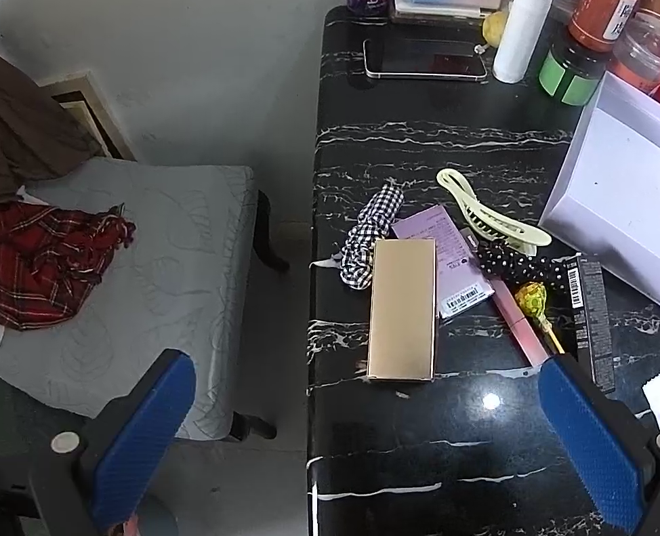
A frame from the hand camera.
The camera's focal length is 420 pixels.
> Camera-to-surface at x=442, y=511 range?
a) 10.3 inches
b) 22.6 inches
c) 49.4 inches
a
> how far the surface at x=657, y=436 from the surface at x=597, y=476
0.7 inches.
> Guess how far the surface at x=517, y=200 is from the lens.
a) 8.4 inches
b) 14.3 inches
b
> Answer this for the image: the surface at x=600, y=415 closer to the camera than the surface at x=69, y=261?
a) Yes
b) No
a
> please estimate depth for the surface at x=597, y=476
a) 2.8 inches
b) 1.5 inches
a
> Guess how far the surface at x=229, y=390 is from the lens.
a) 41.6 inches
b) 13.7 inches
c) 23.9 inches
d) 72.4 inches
c
